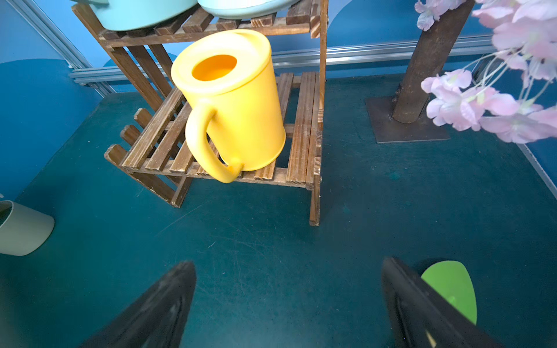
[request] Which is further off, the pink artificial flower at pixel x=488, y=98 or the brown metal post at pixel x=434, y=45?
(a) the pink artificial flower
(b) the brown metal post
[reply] (b)
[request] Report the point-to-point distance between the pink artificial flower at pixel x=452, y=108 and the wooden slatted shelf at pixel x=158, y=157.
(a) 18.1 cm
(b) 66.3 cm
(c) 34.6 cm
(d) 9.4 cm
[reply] (c)
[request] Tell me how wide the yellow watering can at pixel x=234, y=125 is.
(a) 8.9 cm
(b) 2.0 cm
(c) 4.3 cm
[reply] (a)
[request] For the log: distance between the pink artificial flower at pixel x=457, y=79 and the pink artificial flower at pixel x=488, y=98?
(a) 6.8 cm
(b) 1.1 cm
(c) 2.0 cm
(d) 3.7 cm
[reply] (d)
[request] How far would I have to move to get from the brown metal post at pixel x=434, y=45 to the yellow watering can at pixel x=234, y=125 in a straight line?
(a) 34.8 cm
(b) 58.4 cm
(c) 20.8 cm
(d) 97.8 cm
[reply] (a)
